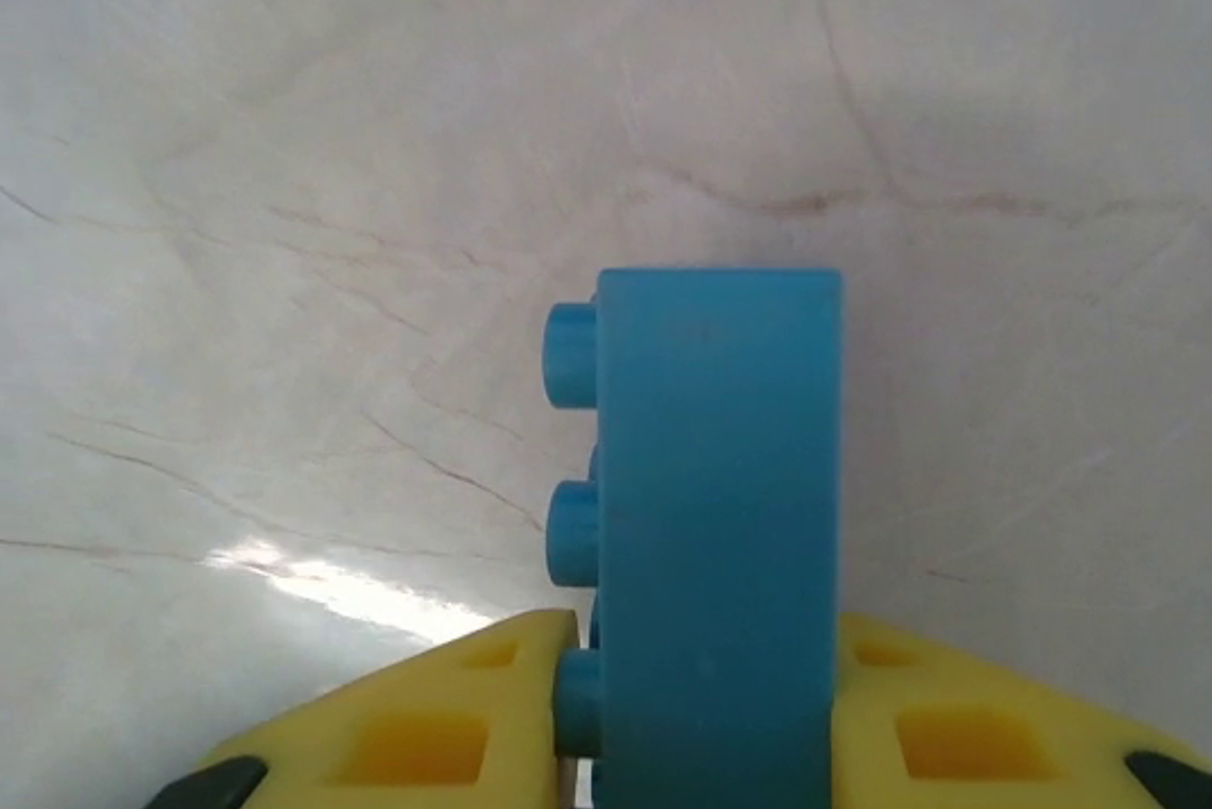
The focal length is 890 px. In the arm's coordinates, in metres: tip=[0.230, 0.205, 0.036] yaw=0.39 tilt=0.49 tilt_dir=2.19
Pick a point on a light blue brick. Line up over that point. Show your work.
Light blue brick: at (719, 526)
Where the gripper would land: (690, 660)
Gap right in the image ≈ 0.005 m
Gap up in the image ≈ 0.018 m
Image right, in the arm's axes = (cos(yaw), sin(yaw)) = (cos(0.39), sin(0.39)) = (0.925, 0.380)
Image up, in the arm's axes = (-sin(yaw), cos(yaw)) = (-0.380, 0.925)
Move = gap right * image right + gap up * image up = 0.005 * (0.925, 0.380) + 0.018 * (-0.380, 0.925) = (-0.002, 0.019) m
Target = tip + move = (0.230, 0.205) + (-0.002, 0.019) = (0.228, 0.224) m
Distance to move = sqrt((-0.002)^2 + 0.019^2) = 0.019 m
Lined up to begin with (within 0.02 m)? 0.019 < 0.02, so yes
